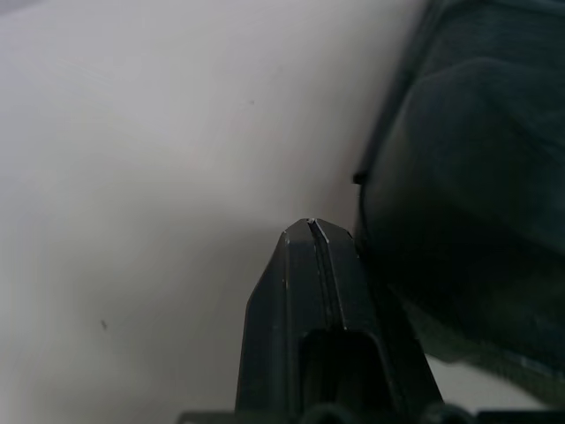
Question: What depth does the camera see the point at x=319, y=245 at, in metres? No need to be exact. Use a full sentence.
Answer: In camera coordinates, the point at x=319, y=245 has a depth of 0.07 metres.

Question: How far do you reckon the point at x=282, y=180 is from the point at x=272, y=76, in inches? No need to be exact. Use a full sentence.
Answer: The point at x=282, y=180 and the point at x=272, y=76 are 2 inches apart.

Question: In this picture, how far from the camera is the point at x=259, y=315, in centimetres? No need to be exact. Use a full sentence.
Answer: The point at x=259, y=315 sits 6 centimetres from the camera.

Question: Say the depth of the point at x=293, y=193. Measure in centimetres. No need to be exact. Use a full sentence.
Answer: The point at x=293, y=193 appears at a camera distance of 12 centimetres.

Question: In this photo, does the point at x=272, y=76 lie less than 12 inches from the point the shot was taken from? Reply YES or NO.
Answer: YES

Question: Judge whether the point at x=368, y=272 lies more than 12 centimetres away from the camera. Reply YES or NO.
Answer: NO

